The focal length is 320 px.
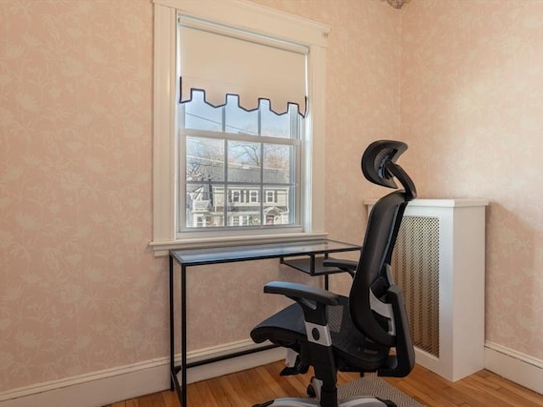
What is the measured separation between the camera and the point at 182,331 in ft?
5.17

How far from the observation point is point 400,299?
46.1 inches

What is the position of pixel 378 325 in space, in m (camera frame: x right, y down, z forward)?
(0.38, 0.44, 1.15)

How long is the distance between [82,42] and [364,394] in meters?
2.41

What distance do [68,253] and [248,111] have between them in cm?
133

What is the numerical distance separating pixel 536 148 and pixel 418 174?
0.79 metres

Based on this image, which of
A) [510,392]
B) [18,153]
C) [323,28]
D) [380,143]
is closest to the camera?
[380,143]

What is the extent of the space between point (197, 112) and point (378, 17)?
168 cm

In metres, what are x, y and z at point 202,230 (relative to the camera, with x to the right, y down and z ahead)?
(-0.43, 0.17, 2.02)

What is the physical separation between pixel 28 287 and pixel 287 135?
174 centimetres

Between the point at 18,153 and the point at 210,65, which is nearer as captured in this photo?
the point at 18,153

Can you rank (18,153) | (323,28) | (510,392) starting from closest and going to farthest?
(18,153) → (510,392) → (323,28)

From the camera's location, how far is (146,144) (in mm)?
1792

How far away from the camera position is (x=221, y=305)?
2020 mm

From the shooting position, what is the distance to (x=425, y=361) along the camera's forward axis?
2099 millimetres

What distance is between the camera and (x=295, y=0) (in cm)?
221

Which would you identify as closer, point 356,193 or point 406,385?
point 406,385

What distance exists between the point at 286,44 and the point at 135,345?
2.10 metres

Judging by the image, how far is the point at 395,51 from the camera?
265cm

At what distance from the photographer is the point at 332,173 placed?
237 centimetres

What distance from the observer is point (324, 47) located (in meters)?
2.31

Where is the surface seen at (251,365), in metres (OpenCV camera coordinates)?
(-0.13, 1.05, 2.09)
